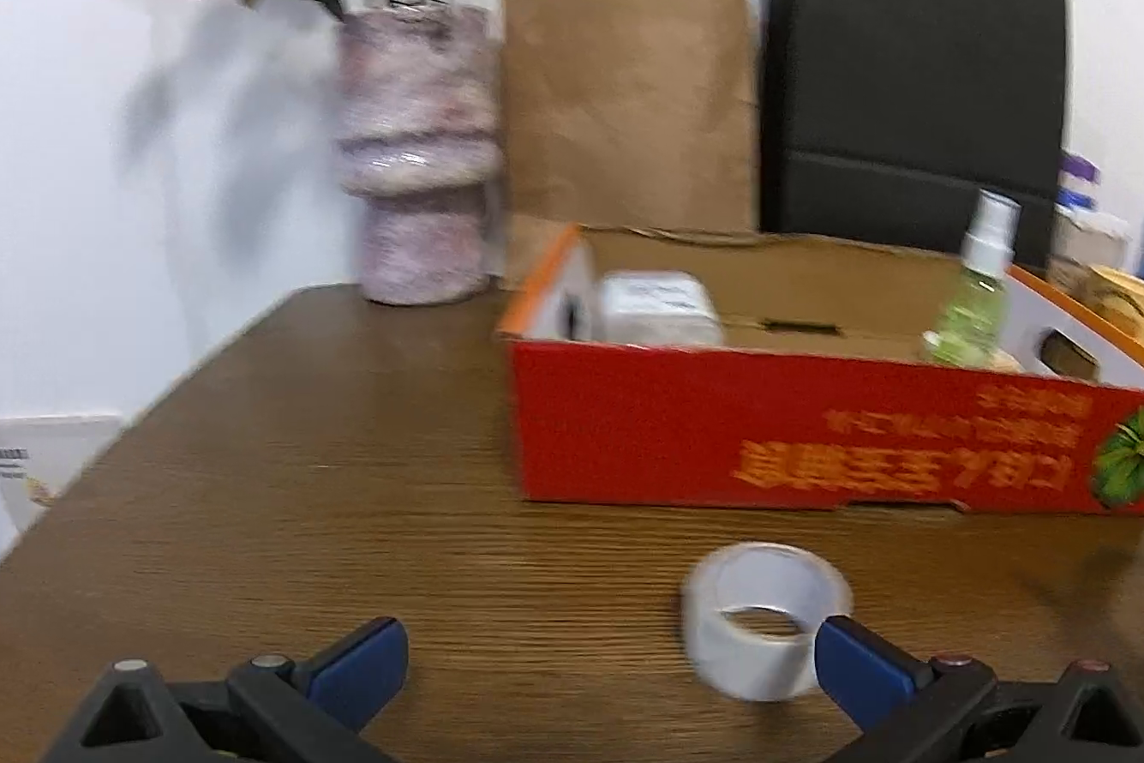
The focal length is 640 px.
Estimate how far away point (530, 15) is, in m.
0.424
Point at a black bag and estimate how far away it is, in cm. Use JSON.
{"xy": [913, 75], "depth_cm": 37.9}
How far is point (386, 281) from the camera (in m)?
0.475
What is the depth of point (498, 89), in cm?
44.9
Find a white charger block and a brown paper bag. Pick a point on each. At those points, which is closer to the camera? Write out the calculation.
White charger block: pixel (647, 308), depth ≈ 34.1 cm
Brown paper bag: pixel (627, 87), depth ≈ 43.9 cm
Depths: 34.1 < 43.9
Answer: white charger block
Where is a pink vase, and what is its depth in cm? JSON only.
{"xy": [418, 99], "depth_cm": 38.9}
